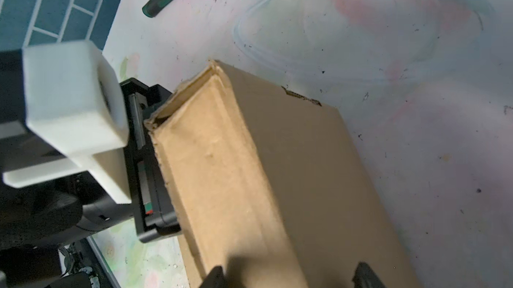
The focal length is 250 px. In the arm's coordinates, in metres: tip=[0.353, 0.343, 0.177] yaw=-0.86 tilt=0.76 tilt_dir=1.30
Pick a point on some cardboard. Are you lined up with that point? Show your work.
Cardboard: at (282, 213)
Going straight down, the gripper lands at: (284, 278)
Gap right in the picture ≈ 0.005 m
Gap up in the picture ≈ 0.024 m
Picture right, in the arm's axes = (cos(yaw), sin(yaw)) = (cos(-0.86), sin(-0.86)) = (0.652, -0.758)
Picture up, in the arm's axes = (-sin(yaw), cos(yaw)) = (0.758, 0.652)
Move = gap right · picture right + gap up · picture up = 0.005 · (0.652, -0.758) + 0.024 · (0.758, 0.652) = (0.021, 0.012) m
Target = tip + move = (0.353, 0.343) + (0.021, 0.012) = (0.374, 0.355) m
Length of the move = √(0.021² + 0.012²) = 0.024 m
Lined up (within 0.02 m)? 0.024 ≥ 0.02, so no
